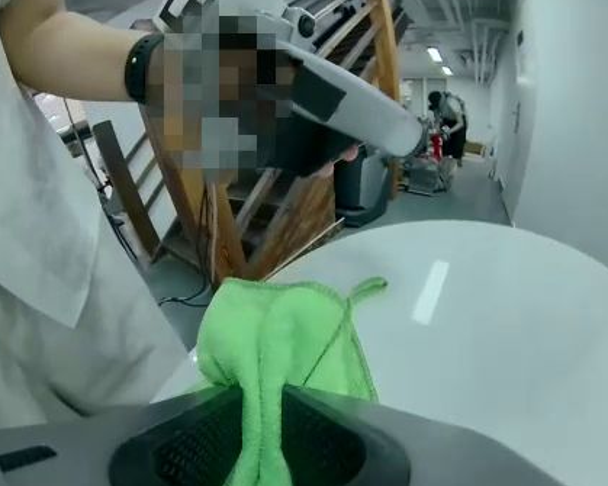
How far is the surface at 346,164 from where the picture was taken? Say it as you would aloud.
one hundred seventy-two centimetres
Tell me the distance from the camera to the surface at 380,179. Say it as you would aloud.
one hundred ninety-one centimetres
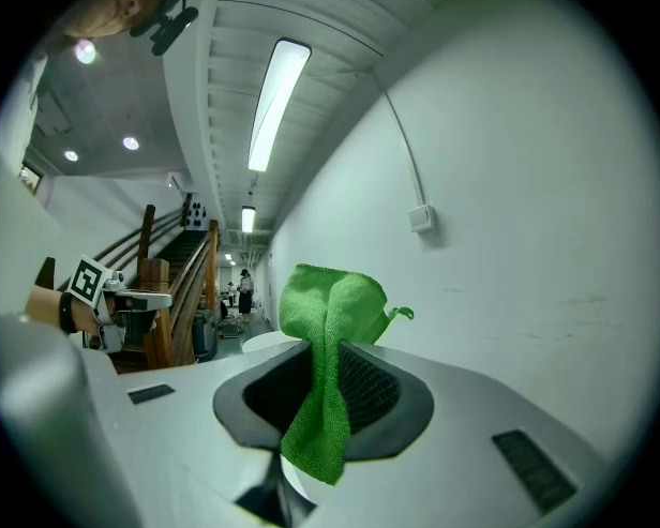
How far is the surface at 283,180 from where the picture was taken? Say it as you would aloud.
two hundred eighteen centimetres
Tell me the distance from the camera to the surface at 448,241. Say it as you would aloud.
forty-nine centimetres
